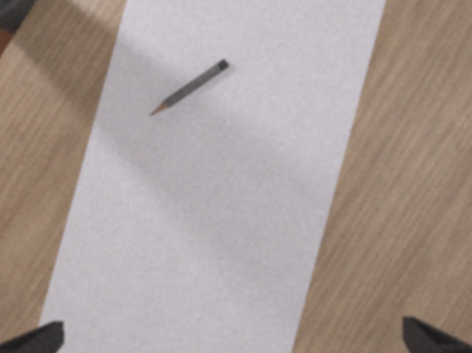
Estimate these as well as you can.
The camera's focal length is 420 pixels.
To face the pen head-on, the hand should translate 6.1 centimeters left and 10.1 centimeters up.
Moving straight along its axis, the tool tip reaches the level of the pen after 29.0 centimeters.
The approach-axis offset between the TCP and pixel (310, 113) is 29.9 centimeters.
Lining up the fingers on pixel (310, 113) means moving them 5.5 centimeters right and 7.5 centimeters up.
